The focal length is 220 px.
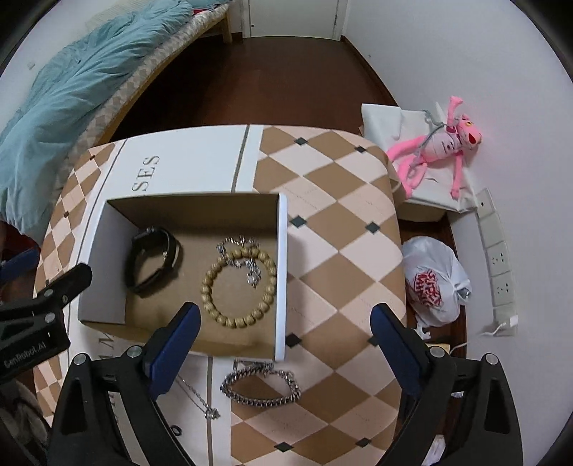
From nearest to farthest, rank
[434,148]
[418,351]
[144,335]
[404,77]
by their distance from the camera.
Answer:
[418,351], [144,335], [434,148], [404,77]

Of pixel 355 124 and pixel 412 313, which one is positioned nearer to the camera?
pixel 412 313

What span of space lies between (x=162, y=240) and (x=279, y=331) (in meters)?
0.161

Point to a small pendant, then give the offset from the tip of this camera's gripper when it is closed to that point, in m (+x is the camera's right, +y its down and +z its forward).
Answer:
[201,400], offset (-0.085, 0.120, 0.039)

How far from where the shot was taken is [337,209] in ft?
0.797

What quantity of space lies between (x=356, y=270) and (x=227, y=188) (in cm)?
17.3

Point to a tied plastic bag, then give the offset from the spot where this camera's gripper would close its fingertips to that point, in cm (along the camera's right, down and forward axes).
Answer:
(432, 283), offset (38.7, 6.8, 35.4)

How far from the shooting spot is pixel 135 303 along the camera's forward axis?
0.648 feet

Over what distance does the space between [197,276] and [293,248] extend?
4.05 inches

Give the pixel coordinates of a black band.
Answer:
[152, 260]

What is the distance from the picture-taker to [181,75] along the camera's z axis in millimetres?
1099

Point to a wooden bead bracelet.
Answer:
(238, 287)

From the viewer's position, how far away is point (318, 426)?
0.533 ft

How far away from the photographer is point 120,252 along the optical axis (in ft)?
0.617

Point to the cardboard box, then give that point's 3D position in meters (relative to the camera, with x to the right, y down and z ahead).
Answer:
(283, 272), at (-0.001, 0.019, 0.144)

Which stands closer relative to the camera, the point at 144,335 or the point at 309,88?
the point at 144,335

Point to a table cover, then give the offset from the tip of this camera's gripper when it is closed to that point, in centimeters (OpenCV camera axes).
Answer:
(344, 244), offset (6.2, -3.6, 10.0)

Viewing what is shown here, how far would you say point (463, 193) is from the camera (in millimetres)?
539

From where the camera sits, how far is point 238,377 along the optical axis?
0.179 m

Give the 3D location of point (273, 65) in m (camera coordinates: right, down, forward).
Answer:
(-0.075, -1.201, 1.131)

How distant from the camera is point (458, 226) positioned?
0.609 metres

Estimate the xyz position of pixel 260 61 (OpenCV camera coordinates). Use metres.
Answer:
(-0.173, -1.298, 1.164)

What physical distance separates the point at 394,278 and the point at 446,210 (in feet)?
1.926
